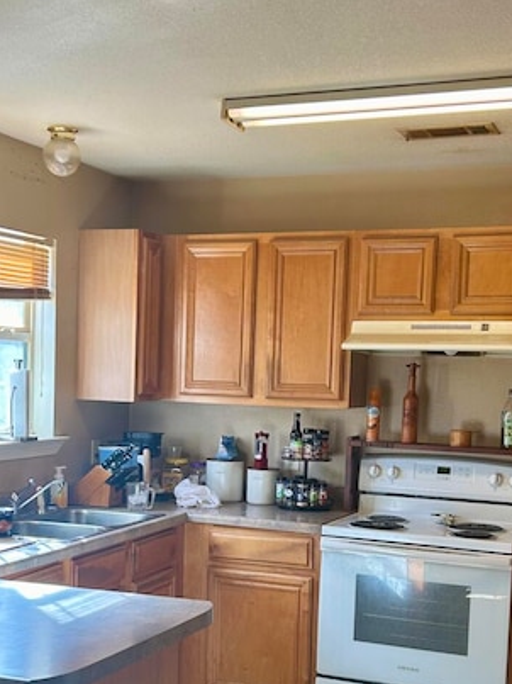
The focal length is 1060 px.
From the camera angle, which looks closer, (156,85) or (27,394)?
(156,85)

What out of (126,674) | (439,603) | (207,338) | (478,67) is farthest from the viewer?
(207,338)

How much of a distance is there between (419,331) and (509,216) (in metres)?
0.73

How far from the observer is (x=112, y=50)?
320 cm

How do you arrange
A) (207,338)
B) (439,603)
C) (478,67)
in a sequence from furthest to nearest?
(207,338) → (439,603) → (478,67)

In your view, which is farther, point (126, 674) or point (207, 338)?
point (207, 338)

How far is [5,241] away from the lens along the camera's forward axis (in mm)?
4477

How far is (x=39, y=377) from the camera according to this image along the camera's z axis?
472cm

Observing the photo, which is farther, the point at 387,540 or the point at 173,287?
the point at 173,287

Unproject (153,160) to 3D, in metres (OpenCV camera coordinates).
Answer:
(-0.46, -0.80, 4.85)

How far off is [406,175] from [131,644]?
10.1 ft

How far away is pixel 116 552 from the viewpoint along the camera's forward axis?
404 cm

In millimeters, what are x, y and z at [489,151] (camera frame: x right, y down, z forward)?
(939, -756, 4432)

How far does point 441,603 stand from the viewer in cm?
412

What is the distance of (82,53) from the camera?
10.6ft

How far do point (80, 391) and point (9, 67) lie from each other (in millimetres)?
1849

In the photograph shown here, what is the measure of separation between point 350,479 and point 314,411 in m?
0.38

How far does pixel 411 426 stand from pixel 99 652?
8.97 feet

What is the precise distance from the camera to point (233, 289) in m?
4.87

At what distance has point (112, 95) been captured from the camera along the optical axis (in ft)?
12.2

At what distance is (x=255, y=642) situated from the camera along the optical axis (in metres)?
4.47

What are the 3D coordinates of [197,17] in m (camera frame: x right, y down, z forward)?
(-0.16, -0.85, 2.91)

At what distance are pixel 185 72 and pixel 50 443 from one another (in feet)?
6.36
